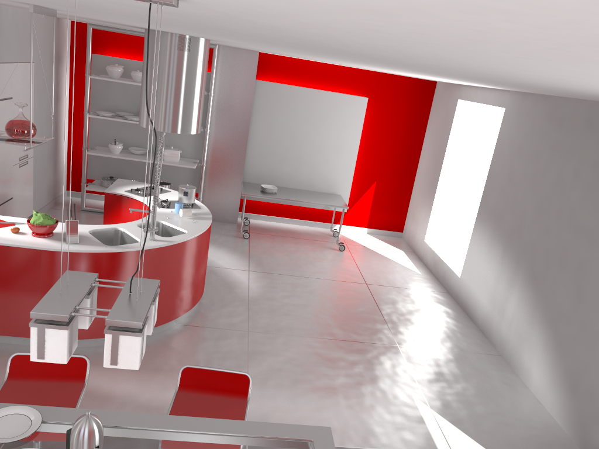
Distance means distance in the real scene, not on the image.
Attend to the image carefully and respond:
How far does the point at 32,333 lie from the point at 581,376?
4122 mm

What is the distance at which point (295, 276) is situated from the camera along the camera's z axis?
21.2 feet

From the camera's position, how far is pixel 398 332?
545 centimetres

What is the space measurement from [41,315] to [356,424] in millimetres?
3001

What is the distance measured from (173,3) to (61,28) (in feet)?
22.1

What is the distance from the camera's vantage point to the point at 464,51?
61.2 inches

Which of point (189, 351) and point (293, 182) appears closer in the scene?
point (189, 351)

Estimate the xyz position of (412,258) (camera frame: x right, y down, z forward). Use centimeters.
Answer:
(171, 51, 788)

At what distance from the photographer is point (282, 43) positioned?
3.18 meters

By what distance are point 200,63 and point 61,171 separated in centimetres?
375

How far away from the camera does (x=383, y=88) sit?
806 centimetres

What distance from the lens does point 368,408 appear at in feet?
13.5

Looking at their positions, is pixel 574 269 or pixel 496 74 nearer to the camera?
pixel 496 74

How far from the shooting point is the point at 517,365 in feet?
16.4

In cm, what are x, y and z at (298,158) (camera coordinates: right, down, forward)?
(-2, -101, 797)

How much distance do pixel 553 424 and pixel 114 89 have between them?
265 inches

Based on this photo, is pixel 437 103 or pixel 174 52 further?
pixel 437 103

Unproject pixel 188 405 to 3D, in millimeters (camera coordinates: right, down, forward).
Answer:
(-572, 934, 2676)

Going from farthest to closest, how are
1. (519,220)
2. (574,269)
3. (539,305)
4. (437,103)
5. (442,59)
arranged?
(437,103) → (519,220) → (539,305) → (574,269) → (442,59)

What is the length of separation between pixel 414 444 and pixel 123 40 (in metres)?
6.61

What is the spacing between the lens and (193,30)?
3376 millimetres

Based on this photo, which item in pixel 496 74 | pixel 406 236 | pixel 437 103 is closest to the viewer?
pixel 496 74

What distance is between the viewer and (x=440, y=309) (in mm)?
6200
